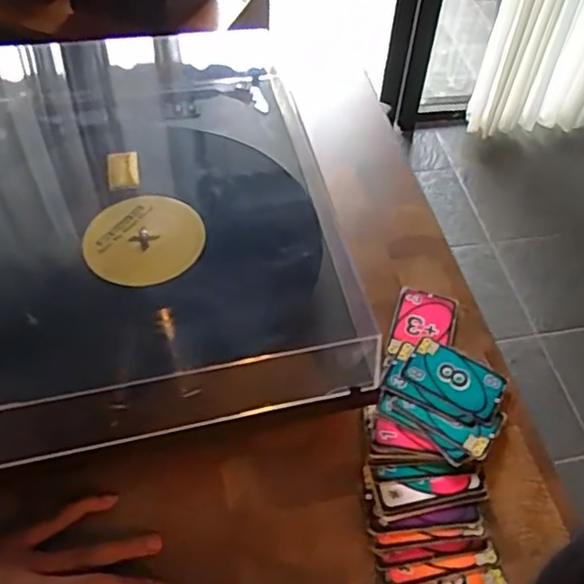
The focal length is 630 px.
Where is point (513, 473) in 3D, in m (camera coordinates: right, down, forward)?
(0.182, 0.144, 0.511)

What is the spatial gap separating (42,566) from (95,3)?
0.76 meters

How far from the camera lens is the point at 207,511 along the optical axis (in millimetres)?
493

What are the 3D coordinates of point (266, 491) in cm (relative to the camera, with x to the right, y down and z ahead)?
(-1.7, 14.9, 50.0)

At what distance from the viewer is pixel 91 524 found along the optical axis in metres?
0.49

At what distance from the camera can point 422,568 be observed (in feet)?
1.53

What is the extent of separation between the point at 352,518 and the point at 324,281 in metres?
0.19

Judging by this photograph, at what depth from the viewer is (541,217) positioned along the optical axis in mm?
1730

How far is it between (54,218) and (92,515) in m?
0.29

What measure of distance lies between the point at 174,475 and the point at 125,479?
1.42 inches

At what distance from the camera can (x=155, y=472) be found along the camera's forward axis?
1.661 ft

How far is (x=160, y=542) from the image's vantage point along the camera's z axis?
47.9 centimetres

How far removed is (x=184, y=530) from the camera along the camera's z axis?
48.7cm

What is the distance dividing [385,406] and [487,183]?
1.45 m

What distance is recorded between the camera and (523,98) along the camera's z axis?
6.266ft

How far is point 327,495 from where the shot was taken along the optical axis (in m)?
0.50

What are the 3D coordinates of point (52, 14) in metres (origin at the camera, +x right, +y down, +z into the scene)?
(-0.350, -0.417, 0.922)

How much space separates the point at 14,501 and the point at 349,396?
25.5cm
